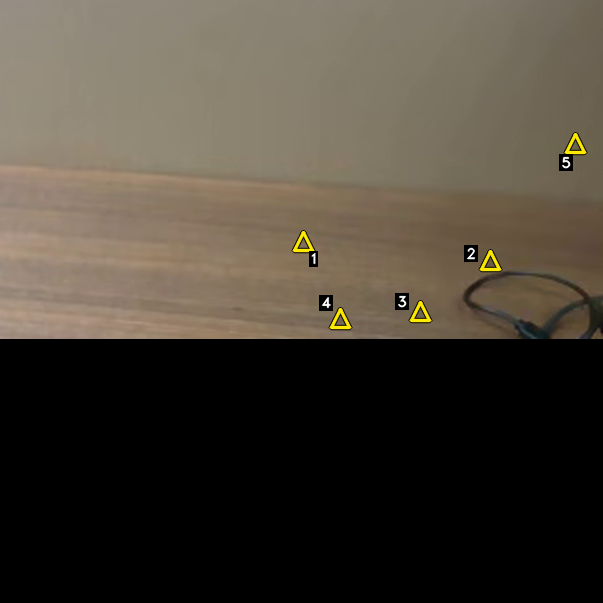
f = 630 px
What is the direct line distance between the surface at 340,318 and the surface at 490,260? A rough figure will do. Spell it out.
sixteen centimetres
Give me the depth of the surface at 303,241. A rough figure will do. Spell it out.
fifty-three centimetres
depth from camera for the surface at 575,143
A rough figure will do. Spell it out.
sixty-one centimetres
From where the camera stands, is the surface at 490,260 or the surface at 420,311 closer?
the surface at 420,311
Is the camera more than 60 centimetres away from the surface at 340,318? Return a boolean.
false
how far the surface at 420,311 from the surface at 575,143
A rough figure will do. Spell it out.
twenty-seven centimetres
